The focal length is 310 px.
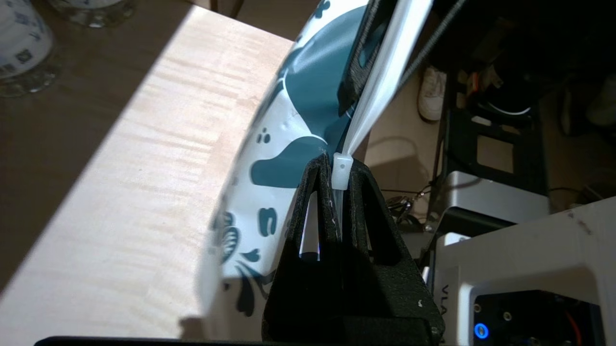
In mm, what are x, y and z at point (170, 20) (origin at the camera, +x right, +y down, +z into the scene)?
(-131, -150, 296)

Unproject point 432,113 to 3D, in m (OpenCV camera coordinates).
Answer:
(0.489, -0.253, 1.226)

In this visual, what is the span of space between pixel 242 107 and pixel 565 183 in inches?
64.04

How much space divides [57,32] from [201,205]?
198mm

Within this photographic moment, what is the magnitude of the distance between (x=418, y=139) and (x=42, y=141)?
3.921 ft

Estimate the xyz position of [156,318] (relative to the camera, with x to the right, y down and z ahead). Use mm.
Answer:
(-98, 91, 201)

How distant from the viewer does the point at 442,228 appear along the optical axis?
0.397 metres

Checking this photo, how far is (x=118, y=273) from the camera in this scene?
20.6 cm

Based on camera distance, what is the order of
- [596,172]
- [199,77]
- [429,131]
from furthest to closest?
[596,172], [429,131], [199,77]

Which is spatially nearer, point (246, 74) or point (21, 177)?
point (21, 177)

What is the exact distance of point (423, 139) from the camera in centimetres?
124.1

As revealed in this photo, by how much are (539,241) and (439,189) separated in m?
0.193

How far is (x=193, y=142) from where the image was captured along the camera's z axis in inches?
10.02

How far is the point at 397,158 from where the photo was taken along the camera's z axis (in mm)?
1181

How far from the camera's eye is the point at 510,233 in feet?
0.895

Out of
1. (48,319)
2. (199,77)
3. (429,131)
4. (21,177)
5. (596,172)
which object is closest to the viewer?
(48,319)

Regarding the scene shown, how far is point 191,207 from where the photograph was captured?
0.234 metres

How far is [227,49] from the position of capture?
0.978ft

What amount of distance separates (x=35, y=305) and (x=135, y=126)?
0.136m

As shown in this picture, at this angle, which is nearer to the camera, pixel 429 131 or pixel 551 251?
pixel 551 251

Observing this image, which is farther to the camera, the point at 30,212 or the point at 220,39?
the point at 220,39

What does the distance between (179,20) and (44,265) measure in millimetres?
234

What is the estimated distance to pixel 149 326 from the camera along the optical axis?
19.8 cm
